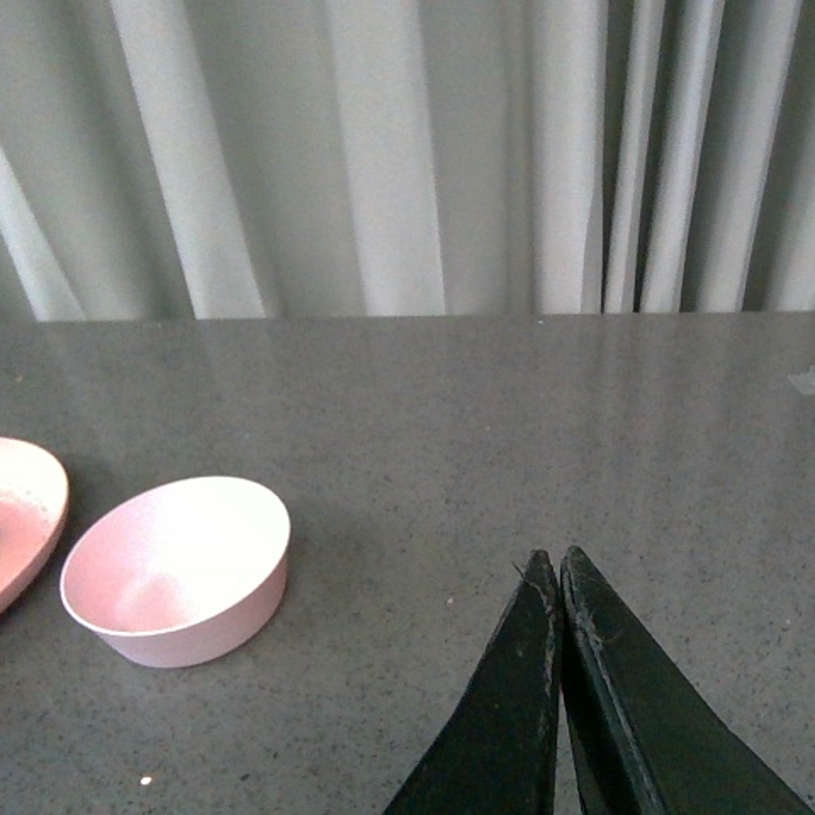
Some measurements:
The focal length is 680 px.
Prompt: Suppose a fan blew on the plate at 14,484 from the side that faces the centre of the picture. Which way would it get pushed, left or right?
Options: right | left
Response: left

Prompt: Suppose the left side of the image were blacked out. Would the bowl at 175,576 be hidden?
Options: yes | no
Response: yes

